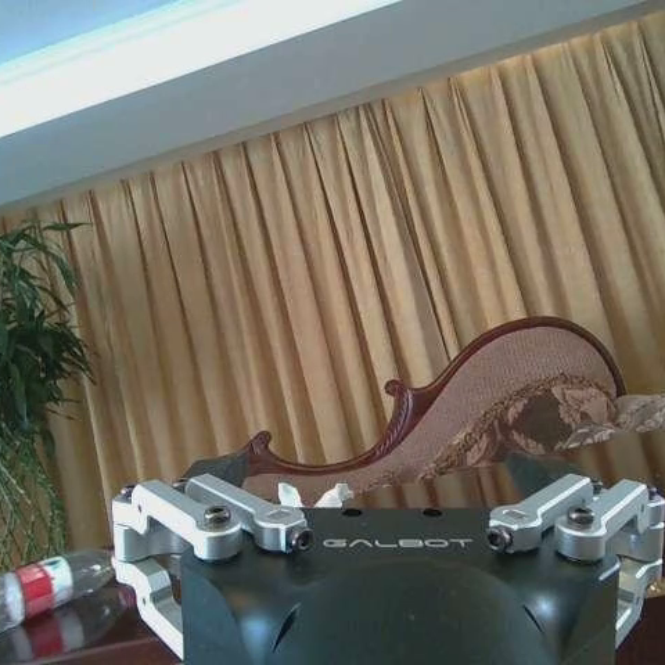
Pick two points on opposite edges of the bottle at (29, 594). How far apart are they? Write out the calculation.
Physical size ≈ 5.7 cm
Edge pixels: (18, 569), (37, 612)
Size in pixels = √((37 - 18)² + (612 - 569)²) = 47 px
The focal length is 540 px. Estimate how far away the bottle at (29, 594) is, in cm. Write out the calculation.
Depth = focal length · physical size / size in pixels = 540 · 5.7 / 47 = 65.5 cm
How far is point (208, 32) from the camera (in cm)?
199.5
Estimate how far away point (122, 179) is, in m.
2.93
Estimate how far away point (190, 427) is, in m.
2.81
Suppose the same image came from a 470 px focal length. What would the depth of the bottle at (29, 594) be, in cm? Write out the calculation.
Depth = focal length · physical size / size in pixels = 470 · 5.7 / 47 = 57.0 cm
